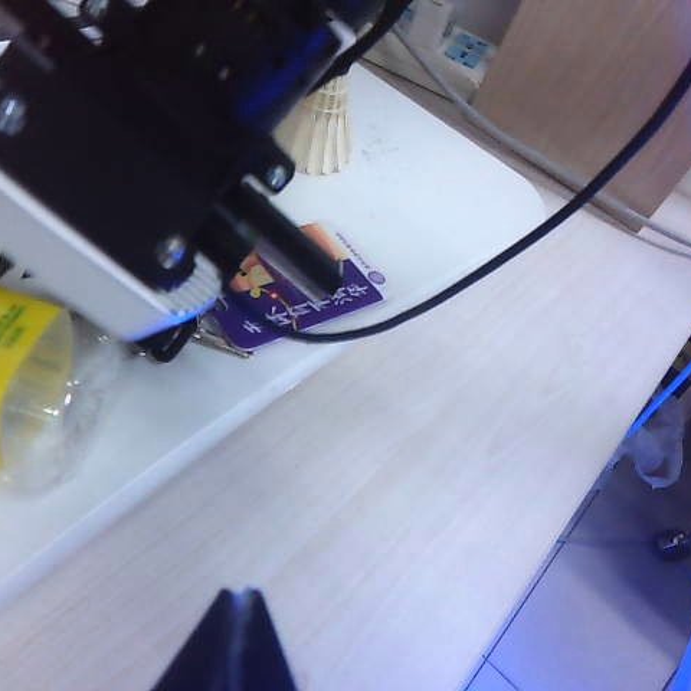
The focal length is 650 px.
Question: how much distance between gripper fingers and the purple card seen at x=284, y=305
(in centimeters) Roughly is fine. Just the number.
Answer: 26

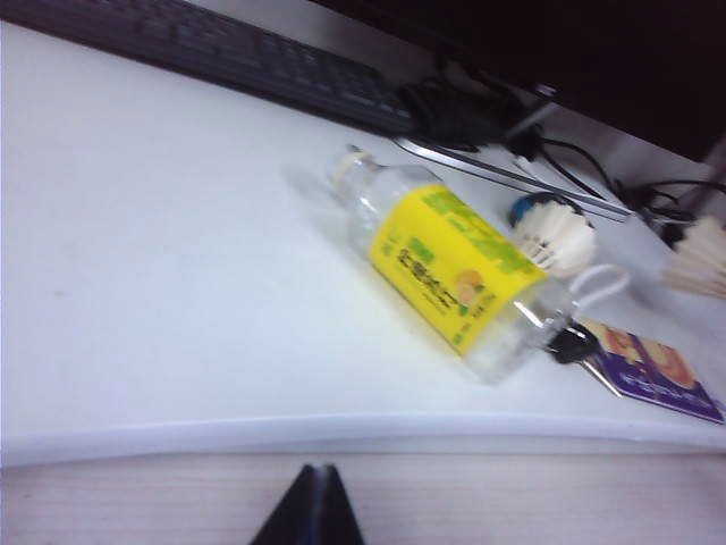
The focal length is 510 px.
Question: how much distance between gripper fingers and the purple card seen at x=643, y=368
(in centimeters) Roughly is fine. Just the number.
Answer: 33

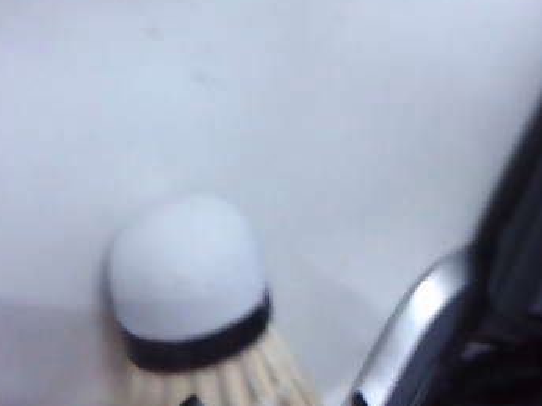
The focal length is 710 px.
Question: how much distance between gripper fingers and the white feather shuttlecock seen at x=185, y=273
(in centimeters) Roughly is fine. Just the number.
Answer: 3

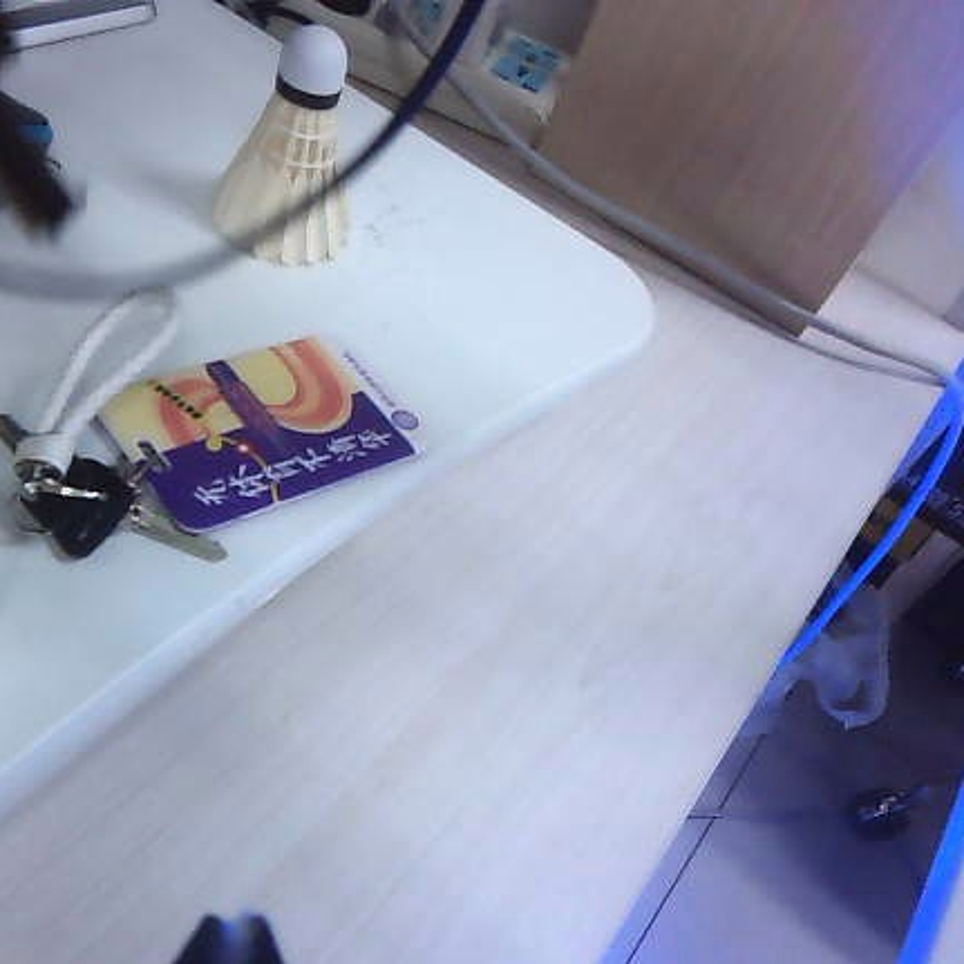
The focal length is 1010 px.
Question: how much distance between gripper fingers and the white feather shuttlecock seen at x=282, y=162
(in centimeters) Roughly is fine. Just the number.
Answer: 36

